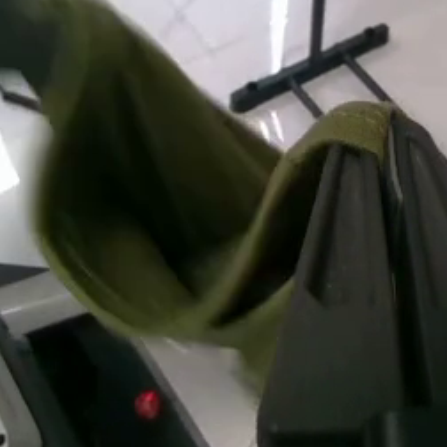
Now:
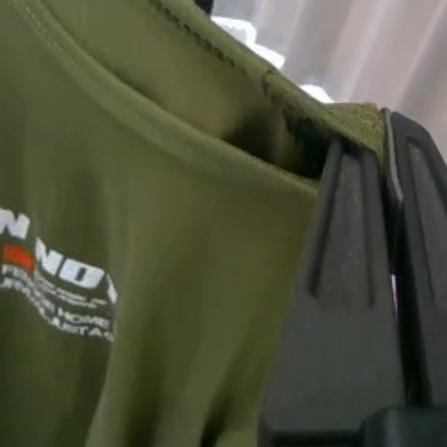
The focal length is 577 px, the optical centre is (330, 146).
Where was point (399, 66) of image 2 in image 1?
out of view
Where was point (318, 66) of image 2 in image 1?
out of view
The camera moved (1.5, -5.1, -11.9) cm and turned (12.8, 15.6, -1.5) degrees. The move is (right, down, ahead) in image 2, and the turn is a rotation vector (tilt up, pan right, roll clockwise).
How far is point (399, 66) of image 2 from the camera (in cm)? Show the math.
Same point in image 1: out of view, so can't triangulate
Depth ≈ 154.8 cm
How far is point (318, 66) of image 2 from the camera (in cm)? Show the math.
Same point in image 1: out of view, so can't triangulate
Depth ≈ 178.4 cm
